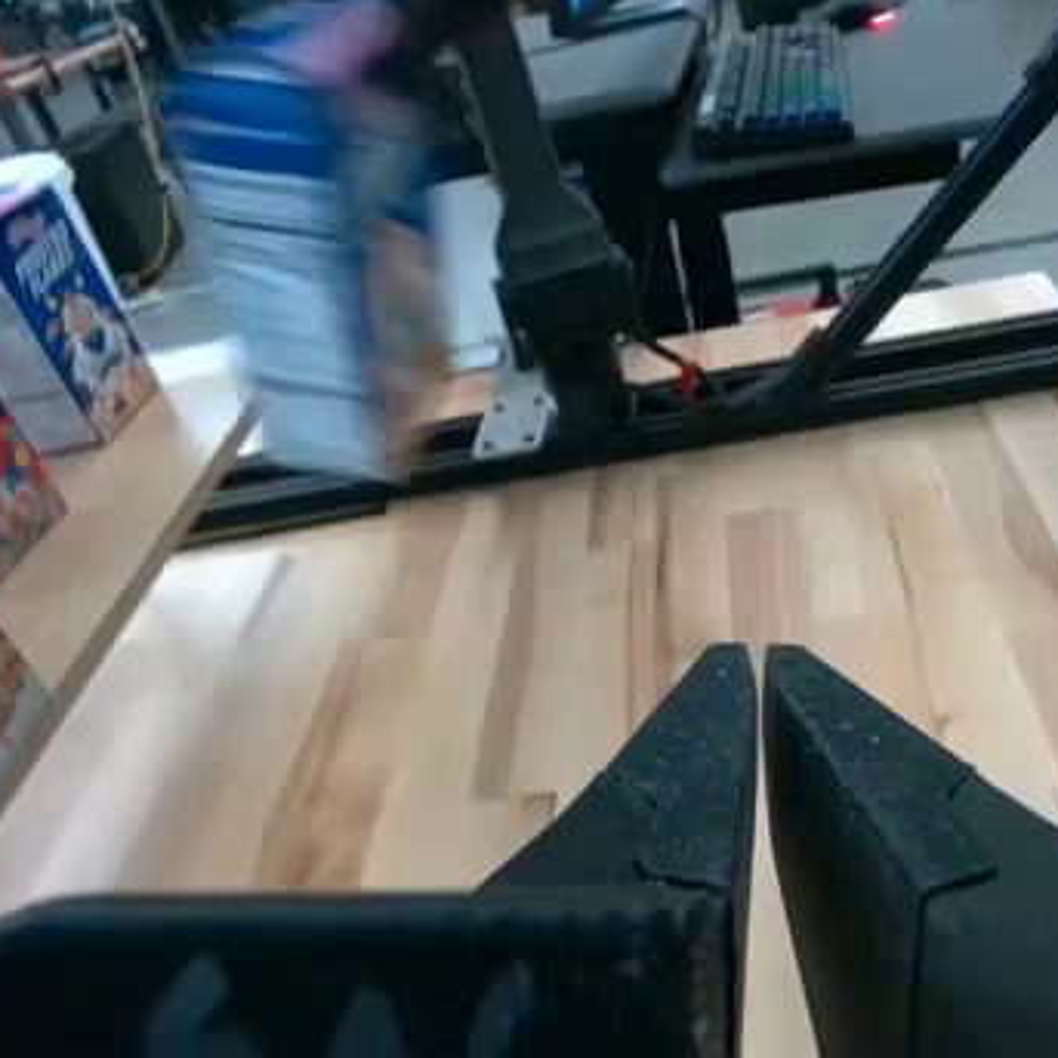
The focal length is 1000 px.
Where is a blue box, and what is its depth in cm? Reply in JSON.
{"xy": [1, 257], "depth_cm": 47.5}
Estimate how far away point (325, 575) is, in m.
0.652
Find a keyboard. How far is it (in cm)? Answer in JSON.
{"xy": [775, 84], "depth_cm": 108.5}
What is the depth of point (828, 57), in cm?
115.7
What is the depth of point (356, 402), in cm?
28.3
